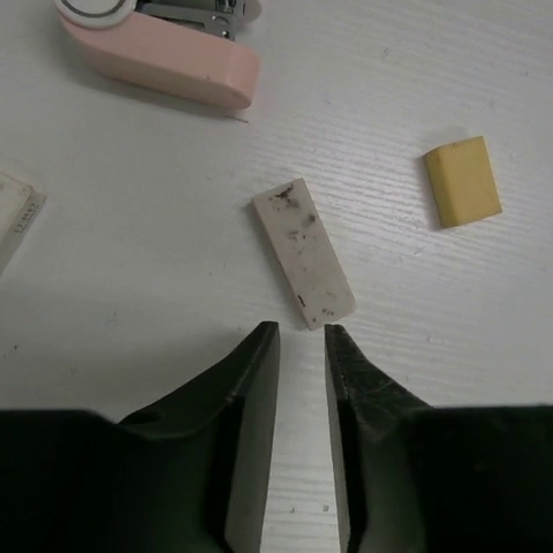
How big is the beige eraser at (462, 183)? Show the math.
Actual span ~ 3.1 cm
Opposite edges: (452, 144), (473, 221)
Span in the image = sqrt((473 - 452)**2 + (221 - 144)**2) = 80 px
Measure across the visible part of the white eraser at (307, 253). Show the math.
Actual span ~ 2.0 cm
Opposite edges: (281, 265), (331, 243)
Span in the image = sqrt((331 - 281)**2 + (265 - 243)**2) = 55 px
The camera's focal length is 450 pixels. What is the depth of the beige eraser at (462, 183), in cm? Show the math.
Depth = focal length * actual span / span in the image = 450 * 3.1 / 80 = 17.4 cm
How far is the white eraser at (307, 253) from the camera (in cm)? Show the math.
Depth = focal length * actual span / span in the image = 450 * 2.0 / 55 = 16.4 cm
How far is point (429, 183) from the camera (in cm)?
18.7
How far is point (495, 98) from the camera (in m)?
0.19
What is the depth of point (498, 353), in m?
0.20
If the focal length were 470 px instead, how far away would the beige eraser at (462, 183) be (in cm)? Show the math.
Depth = focal length * actual span / span in the image = 470 * 3.1 / 80 = 18.2 cm
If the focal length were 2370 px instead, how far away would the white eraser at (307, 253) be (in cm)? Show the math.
Depth = focal length * actual span / span in the image = 2370 * 2.0 / 55 = 86.2 cm
